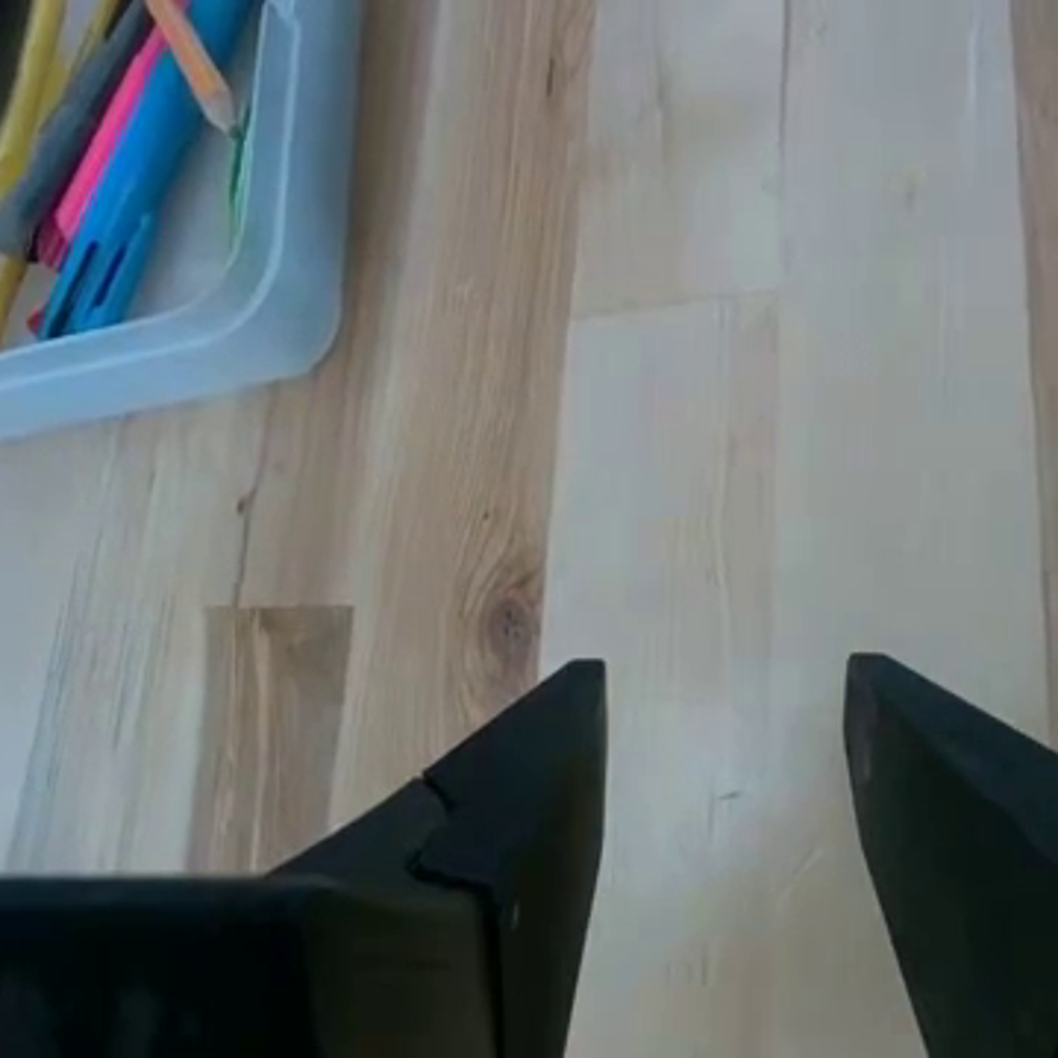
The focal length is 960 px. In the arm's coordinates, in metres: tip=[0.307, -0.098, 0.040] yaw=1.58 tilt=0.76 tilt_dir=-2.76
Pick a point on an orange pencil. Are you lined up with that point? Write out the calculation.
Orange pencil: at (204, 74)
Where the gripper would land if lowered vertically: (813, 756)
Gap right in the image ~ -0.133 m
Gap up in the image ~ 0.165 m
Image right, in the arm's axes = (cos(yaw), sin(yaw)) = (cos(1.58), sin(1.58)) = (-0.009, 1.000)
Image up, in the arm's axes = (-sin(yaw), cos(yaw)) = (-1.000, -0.009)
Move = gap right * image right + gap up * image up = -0.133 * (-0.009, 1.000) + 0.165 * (-1.000, -0.009) = (-0.164, -0.134) m
Target = tip + move = (0.307, -0.098) + (-0.164, -0.134) = (0.143, -0.232) m
Distance to move = sqrt((-0.164)**2 + (-0.134)**2) = 0.212 m
Lined up (within 0.02 m)? 0.212 >= 0.02, so no
